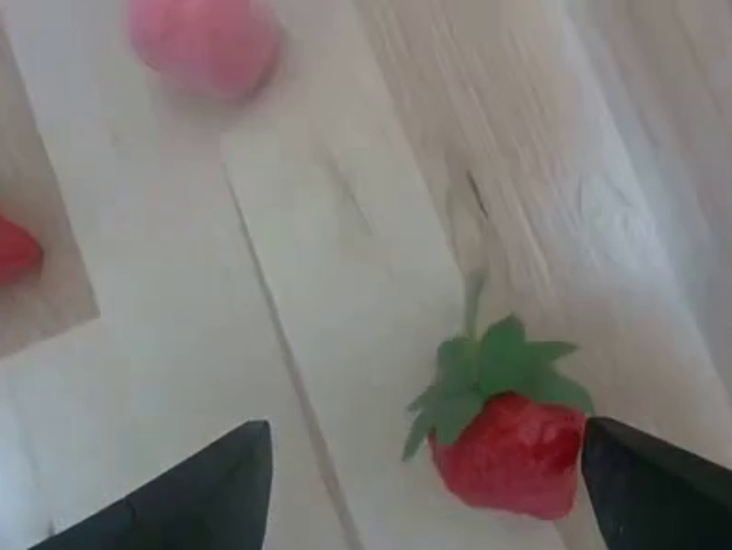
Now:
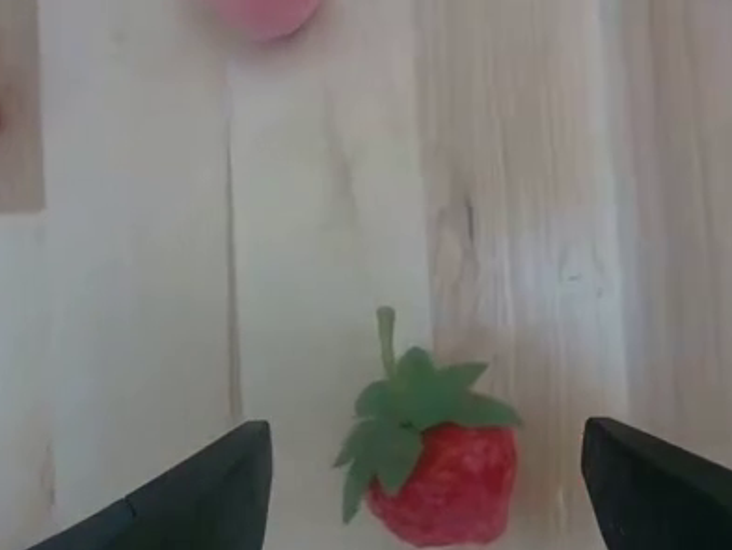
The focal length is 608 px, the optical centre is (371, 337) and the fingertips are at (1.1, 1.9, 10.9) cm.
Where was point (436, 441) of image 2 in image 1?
[499, 408]
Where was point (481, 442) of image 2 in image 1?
[542, 416]
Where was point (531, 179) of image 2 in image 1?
[524, 133]
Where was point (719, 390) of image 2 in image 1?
out of view
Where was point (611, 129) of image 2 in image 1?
[588, 56]
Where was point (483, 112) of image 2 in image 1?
[457, 86]
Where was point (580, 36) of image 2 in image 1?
out of view
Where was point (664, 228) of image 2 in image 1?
[673, 131]
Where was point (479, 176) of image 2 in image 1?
[472, 147]
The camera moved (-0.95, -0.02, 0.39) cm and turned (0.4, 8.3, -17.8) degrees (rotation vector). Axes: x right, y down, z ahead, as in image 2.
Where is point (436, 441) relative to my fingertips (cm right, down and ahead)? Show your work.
Match in image 1: (499, 408)
Lens distortion: small
With the camera's turn undone = (499, 408) rotated by (-0.4, -8.3, 17.8) degrees = (383, 433)
Shift in x = 383 − 436 = -53 px
Pixels from centre = 383 − 371 = 12 px
Depth = (focal length × move right − pixels from centre × move ahead) ÷ shift = (608 × (-0.95) − 12 × 0.39) ÷ (-53) = (-577.6 − 4.68) ÷ (-53) = -582.28 ÷ (-53) = 11.0 cm
Right of the camera = (x − centre x) × depth ÷ focal length = (436 − 371) × 11.0 ÷ 608 = 1.2 cm
Down from the camera = (y − centre y) × depth ÷ focal length = (441 − 337) × 11.0 ÷ 608 = 1.9 cm
From the fingertips = (right, down, depth) − fingertips = (1.2, 1.9, 11.0) − (1.1, 1.9, 10.9) = (0.1, 0.0, 0.1) cm
Is that point where the fingertips would close? yes
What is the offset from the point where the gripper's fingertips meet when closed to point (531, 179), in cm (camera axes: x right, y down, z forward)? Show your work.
Match in image 1: (524, 133)
Lens distortion: small
With the camera's turn undone = (524, 133) rotated by (-0.4, -8.3, 17.8) degrees = (486, 185)
Shift in x = 486 − 531 = -45 px
Pixels from centre = 486 − 371 = 115 px
Depth = (focal length × move right − pixels from centre × move ahead) ÷ shift = (608 × (-0.95) − 115 × 0.39) ÷ (-45) = (-577.6 − 44.85) ÷ (-45) = -622.45 ÷ (-45) = 13.8 cm
Right of the camera = (x − centre x) × depth ÷ focal length = (531 − 371) × 13.8 ÷ 608 = 3.6 cm
Down from the camera = (y − centre y) × depth ÷ focal length = (179 − 337) × 13.8 ÷ 608 = -3.6 cm
From the fingertips = (right, down, depth) − fingertips = (3.6, -3.6, 13.8) − (1.1, 1.9, 10.9) = (2.5, -5.5, 2.9) cm
Is that point where the fingertips would close? no
